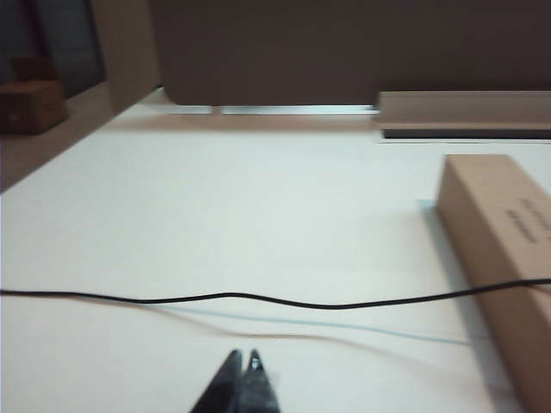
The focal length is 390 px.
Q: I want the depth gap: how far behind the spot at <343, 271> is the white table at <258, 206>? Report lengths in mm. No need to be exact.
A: 108 mm
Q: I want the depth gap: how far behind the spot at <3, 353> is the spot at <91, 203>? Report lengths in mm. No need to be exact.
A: 200 mm
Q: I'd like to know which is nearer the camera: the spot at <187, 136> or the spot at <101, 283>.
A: the spot at <101, 283>
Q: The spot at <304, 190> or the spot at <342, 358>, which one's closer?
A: the spot at <342, 358>
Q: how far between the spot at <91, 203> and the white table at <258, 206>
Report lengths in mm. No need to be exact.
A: 209 mm
